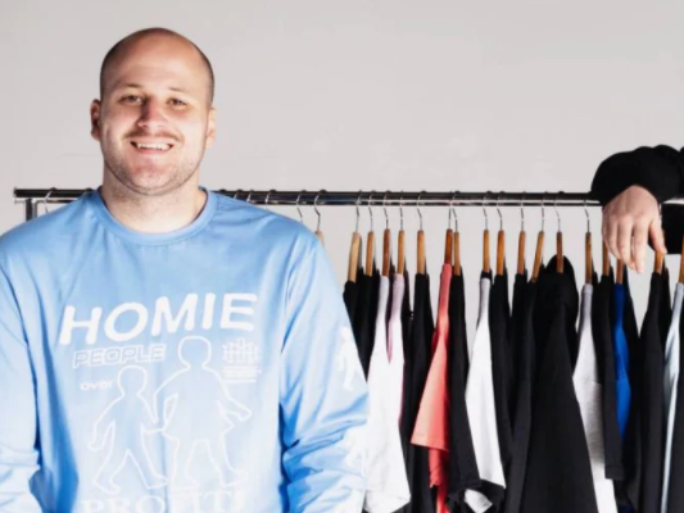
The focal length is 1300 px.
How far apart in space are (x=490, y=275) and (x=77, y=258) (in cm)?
101

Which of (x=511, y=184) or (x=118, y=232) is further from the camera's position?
(x=511, y=184)

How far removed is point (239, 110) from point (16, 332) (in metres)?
2.45

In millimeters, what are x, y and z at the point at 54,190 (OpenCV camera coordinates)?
(-571, -133, 2706)

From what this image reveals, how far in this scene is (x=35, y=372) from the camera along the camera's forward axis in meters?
1.86

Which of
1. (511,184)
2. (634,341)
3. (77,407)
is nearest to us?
(77,407)

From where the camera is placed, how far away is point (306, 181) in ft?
13.9

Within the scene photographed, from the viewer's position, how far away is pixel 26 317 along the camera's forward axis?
1850 millimetres

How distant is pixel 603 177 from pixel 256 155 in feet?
6.51

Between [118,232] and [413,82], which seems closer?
[118,232]

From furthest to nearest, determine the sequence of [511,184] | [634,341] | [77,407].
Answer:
[511,184], [634,341], [77,407]

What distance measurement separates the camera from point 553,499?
249 cm

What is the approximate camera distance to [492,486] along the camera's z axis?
2.52m

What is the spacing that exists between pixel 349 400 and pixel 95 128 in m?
0.53

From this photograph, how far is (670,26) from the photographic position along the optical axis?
161 inches

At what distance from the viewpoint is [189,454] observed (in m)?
1.82

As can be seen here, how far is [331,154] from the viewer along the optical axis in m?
4.20

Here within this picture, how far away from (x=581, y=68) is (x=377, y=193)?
1629 mm

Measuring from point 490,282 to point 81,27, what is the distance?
2191 millimetres

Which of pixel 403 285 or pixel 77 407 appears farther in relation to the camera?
pixel 403 285

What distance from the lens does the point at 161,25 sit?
432cm

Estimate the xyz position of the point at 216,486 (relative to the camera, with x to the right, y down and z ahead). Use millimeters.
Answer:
(-170, 316, 1821)

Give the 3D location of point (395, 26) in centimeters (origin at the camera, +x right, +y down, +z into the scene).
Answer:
(17, -74, 417)
